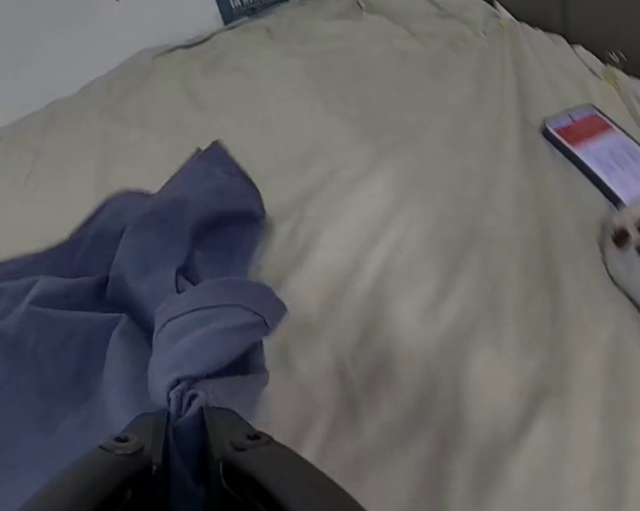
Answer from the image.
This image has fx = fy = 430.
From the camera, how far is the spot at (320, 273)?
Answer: In this image, the depth of the spot at (320, 273) is roughly 0.328 m.
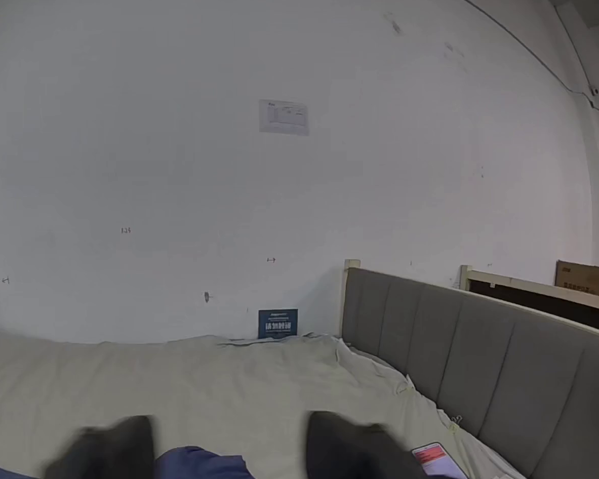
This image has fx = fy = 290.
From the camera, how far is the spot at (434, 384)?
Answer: In this image, the depth of the spot at (434, 384) is roughly 0.617 m.
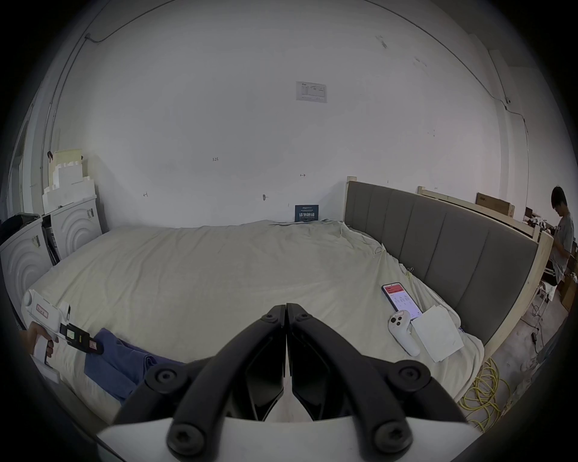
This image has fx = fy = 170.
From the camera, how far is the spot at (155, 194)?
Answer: In this image, the depth of the spot at (155, 194) is roughly 1.046 m.
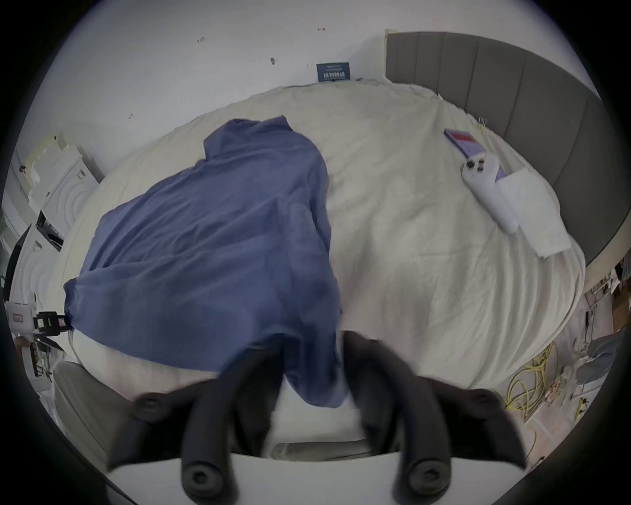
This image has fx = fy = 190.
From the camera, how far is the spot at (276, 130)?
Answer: In this image, the depth of the spot at (276, 130) is roughly 0.296 m.
